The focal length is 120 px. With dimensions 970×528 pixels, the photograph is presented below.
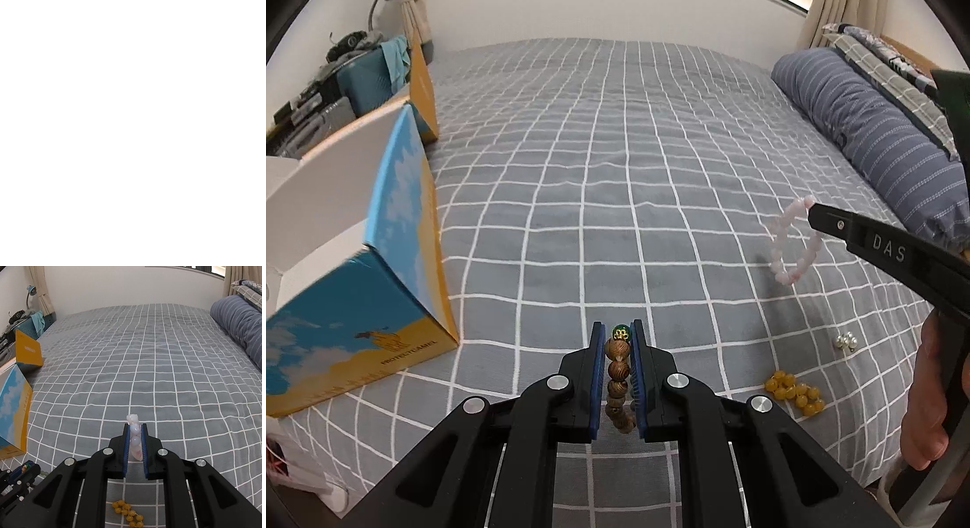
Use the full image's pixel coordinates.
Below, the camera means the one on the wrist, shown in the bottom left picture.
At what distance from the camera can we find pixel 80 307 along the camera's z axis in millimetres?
889

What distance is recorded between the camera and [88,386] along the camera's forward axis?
0.995 ft

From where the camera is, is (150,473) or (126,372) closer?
(150,473)

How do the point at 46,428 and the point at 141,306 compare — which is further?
the point at 141,306

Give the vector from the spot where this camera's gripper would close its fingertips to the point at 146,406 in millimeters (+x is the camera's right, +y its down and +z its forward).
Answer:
(23, -19, 118)

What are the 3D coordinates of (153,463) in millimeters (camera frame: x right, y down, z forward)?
(13, 40, 67)

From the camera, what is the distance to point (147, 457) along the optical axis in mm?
71

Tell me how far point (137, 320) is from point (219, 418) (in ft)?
2.319

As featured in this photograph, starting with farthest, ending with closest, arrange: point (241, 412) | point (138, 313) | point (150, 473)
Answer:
point (138, 313), point (241, 412), point (150, 473)

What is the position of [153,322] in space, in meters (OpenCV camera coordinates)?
(0.126, -0.434, 0.626)

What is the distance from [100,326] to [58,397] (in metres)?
0.592

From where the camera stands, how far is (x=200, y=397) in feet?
0.804

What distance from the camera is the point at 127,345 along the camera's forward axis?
44.8 cm

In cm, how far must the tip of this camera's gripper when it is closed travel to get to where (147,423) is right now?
9.5

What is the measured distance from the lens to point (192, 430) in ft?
0.658

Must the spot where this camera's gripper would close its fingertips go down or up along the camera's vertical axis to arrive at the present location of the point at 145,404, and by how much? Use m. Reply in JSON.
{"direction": "up", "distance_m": 0.022}

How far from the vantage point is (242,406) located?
0.682ft

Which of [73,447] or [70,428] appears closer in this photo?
[73,447]

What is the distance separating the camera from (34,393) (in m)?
0.312

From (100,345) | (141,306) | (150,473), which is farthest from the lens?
(141,306)

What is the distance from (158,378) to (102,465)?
0.266 m

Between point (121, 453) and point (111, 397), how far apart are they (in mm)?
200

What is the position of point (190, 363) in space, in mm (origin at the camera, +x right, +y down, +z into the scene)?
(179, -102, 337)

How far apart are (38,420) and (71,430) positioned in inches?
4.47

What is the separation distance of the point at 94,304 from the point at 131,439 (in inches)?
47.79

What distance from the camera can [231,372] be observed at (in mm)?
296

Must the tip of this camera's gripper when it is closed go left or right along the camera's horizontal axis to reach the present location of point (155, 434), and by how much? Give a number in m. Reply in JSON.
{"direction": "right", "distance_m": 0.035}
